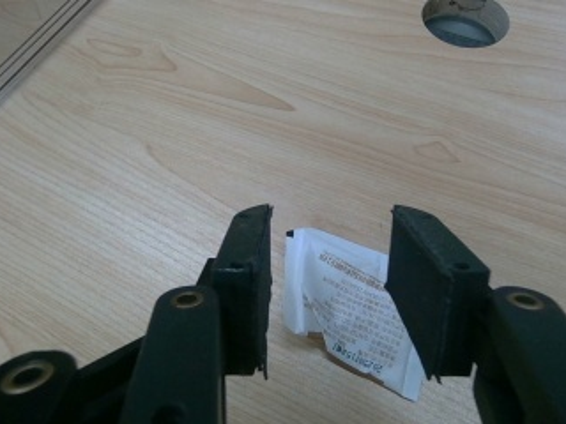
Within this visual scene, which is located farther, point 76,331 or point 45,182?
point 45,182

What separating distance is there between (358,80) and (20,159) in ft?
0.57

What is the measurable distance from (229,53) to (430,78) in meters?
0.11

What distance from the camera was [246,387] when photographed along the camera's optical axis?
142 millimetres

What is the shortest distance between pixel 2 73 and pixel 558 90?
0.984 ft

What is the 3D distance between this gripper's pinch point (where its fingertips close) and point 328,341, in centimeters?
4.7

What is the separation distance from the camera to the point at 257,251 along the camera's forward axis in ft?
0.26

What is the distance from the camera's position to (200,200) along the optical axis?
0.582 feet

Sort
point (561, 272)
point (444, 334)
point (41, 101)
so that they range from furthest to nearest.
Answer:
point (41, 101) → point (561, 272) → point (444, 334)

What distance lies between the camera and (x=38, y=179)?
188 millimetres

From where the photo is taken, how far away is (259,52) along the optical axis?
216mm

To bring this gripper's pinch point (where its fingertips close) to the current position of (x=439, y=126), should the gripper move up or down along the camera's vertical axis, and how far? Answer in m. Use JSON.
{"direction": "up", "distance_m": 0.049}

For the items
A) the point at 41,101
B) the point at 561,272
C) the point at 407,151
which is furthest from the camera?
the point at 41,101

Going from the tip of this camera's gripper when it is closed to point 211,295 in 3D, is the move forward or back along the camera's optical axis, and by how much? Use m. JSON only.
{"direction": "back", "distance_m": 0.041}

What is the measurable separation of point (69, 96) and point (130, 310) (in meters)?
0.13

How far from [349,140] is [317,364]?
0.10 metres

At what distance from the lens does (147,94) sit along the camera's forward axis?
0.680 ft

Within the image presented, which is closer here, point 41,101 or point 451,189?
point 451,189

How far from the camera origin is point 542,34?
210 millimetres

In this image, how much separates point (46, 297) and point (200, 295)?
124 millimetres

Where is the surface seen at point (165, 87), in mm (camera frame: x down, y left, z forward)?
(-67, 63, 209)

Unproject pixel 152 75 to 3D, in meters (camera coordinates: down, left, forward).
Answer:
(-0.075, 0.071, 0.213)

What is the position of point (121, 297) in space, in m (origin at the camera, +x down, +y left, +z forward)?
(0.035, 0.066, 0.160)

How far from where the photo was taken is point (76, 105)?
0.21 metres

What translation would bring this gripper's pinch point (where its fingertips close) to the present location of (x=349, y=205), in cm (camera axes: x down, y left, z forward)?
(-0.9, -1.7, 6.0)

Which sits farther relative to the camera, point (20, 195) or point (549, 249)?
point (20, 195)

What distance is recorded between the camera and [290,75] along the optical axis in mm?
207
